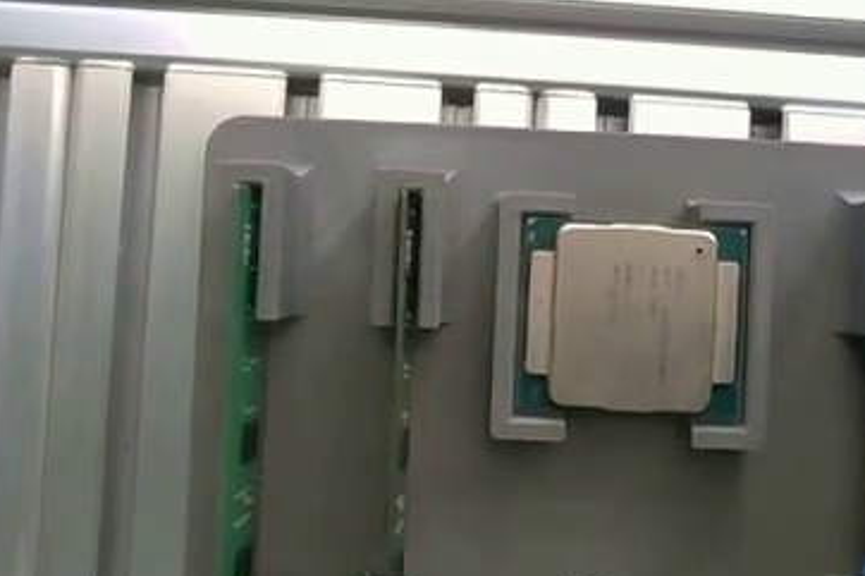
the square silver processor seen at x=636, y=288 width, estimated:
4 centimetres.
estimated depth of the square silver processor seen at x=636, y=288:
22 centimetres.
